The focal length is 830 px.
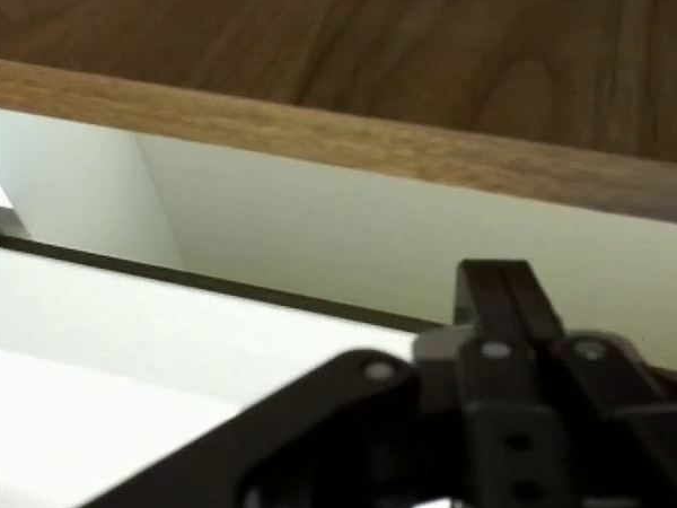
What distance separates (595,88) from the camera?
0.621 feet

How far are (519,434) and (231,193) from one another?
32.1cm

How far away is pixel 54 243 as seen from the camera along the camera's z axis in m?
0.339

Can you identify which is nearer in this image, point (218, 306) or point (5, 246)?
point (218, 306)

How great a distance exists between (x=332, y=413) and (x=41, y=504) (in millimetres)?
366

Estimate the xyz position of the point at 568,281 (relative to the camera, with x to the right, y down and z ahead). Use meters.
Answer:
(0.106, 0.013, 0.381)

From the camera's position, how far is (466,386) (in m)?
0.117

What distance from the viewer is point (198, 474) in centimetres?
9.8

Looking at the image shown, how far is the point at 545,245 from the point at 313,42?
196 mm

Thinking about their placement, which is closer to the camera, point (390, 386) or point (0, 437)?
point (390, 386)

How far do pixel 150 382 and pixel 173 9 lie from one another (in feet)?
0.373

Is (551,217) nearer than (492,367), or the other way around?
(492,367)

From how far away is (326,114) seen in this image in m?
0.191

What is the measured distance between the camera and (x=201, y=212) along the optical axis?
16.77 inches

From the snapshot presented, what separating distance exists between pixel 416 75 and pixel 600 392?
0.102 meters

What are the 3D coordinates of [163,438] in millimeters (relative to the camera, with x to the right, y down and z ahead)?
(-63, 66, 298)

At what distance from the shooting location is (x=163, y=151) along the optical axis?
0.397 metres

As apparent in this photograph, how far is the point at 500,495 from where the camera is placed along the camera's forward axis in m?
0.088

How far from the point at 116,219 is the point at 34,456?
11.0cm

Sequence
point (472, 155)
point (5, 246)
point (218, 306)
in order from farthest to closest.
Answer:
point (5, 246) → point (218, 306) → point (472, 155)

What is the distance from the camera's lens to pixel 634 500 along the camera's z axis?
99mm

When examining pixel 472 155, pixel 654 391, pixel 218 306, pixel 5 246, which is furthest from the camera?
pixel 5 246

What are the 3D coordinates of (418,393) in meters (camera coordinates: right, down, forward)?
(0.012, 0.021, 0.123)
